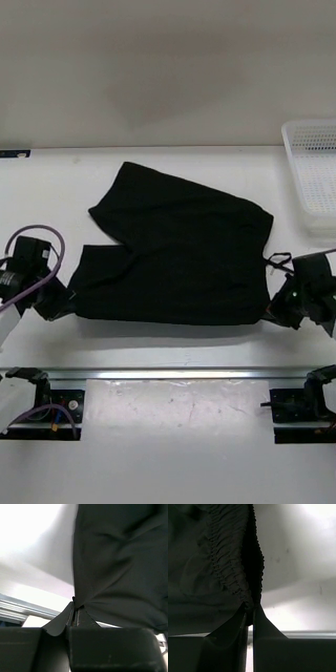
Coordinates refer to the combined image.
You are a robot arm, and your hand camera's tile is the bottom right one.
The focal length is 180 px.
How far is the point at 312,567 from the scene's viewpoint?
17.5 cm

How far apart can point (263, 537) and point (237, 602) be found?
72 millimetres

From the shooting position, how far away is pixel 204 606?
204 mm

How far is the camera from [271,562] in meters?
0.20

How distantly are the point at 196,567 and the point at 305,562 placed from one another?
0.361 ft

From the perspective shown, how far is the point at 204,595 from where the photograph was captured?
7.42 inches

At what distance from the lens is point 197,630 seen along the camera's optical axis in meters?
0.23

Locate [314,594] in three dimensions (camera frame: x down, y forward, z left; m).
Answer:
(0.007, 0.191, -0.066)

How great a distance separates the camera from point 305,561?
0.17 metres

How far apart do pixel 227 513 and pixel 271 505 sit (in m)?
0.04

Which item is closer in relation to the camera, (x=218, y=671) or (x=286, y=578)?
(x=218, y=671)

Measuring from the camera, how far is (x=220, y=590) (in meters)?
0.17

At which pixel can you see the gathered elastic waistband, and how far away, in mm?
(229, 557), 145 mm

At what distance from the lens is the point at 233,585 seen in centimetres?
14.4

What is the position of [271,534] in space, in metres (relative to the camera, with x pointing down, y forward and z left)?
(-0.053, 0.177, -0.019)

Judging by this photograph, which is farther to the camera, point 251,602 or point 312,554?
point 312,554

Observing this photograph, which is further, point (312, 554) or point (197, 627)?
point (197, 627)

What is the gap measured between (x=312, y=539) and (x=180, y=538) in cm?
14.9
